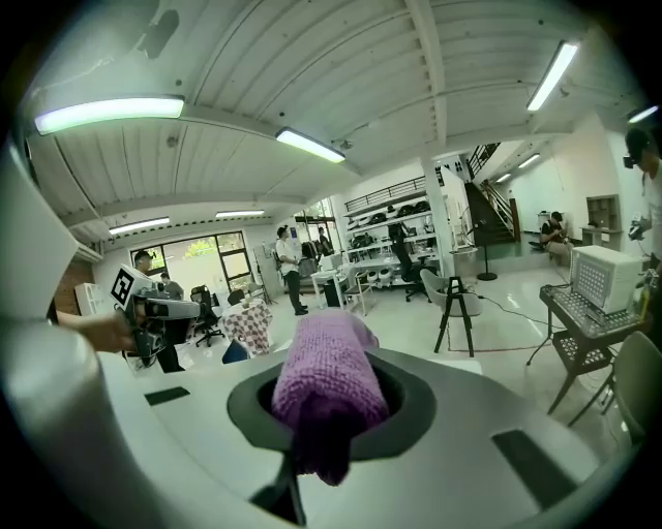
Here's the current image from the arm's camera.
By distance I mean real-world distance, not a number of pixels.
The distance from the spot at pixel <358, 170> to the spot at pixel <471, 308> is 3.6 m.
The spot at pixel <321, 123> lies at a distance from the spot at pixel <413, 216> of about 2.3 m.
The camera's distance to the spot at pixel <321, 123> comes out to 1.8 m.
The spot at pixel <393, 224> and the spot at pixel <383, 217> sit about 0.3 m from each other.
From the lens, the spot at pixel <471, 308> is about 1.1 m away.
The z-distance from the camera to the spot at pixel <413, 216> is 2.8 m.
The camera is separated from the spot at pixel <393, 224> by 3.1 m.
